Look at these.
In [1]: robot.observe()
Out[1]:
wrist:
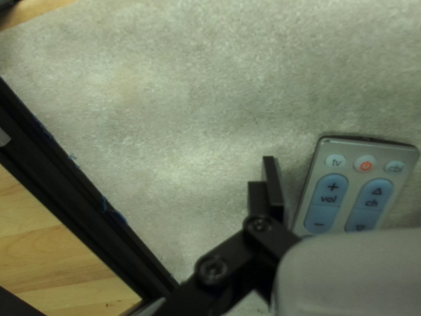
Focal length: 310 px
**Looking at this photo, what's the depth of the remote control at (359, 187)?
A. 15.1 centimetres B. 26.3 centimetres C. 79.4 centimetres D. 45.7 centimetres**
A

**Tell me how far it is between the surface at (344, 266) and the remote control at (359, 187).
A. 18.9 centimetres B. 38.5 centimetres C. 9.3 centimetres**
C

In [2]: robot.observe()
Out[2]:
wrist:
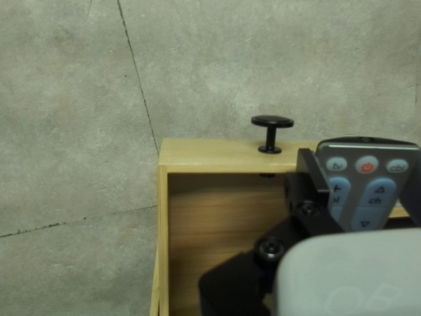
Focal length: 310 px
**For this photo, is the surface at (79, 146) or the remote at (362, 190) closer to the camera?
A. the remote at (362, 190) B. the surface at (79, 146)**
A

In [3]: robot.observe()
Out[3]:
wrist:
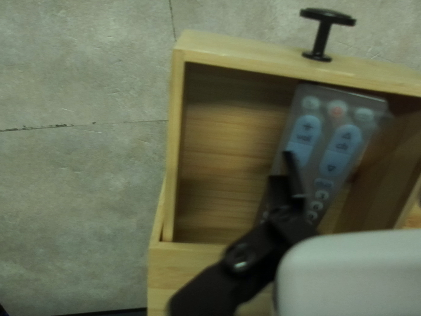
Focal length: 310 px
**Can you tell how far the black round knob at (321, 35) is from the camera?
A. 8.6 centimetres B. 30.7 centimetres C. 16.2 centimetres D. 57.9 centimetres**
C

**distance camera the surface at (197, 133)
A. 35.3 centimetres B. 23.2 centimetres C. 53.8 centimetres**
B

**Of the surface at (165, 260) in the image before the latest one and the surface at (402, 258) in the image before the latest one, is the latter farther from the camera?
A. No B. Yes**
A

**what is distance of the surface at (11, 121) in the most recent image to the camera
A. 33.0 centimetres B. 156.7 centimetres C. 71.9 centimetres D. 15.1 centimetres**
A

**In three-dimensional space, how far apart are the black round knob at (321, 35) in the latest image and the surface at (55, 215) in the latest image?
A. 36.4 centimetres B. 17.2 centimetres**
A

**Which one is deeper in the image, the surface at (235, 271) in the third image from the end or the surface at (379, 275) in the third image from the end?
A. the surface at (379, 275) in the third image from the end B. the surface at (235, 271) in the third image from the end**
B

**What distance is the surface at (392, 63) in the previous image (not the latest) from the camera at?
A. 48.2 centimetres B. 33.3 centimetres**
B

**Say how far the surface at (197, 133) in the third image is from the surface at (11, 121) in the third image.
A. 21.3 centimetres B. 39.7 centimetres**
A

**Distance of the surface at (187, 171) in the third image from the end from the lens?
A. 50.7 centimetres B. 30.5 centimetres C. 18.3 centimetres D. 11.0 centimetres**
C

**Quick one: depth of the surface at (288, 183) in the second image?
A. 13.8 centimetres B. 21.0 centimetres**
A

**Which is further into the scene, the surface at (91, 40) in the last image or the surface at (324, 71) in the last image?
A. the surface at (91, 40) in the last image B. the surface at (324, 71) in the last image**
A

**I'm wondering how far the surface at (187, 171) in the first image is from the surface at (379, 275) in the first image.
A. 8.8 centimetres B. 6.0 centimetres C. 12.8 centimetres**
C

